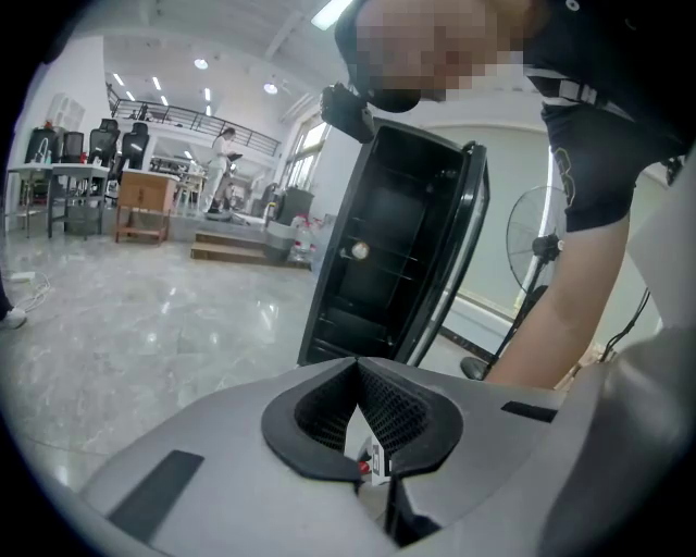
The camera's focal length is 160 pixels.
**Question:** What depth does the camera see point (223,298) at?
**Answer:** 32.7 inches

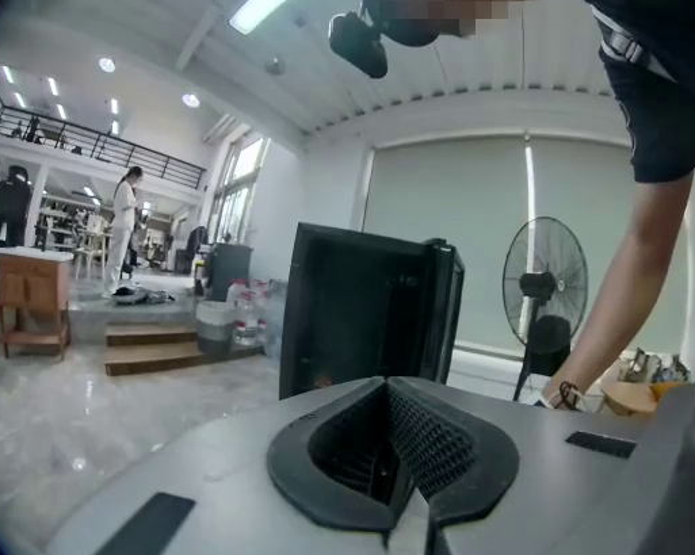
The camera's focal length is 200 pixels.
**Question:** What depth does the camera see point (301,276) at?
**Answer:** 20.7 inches

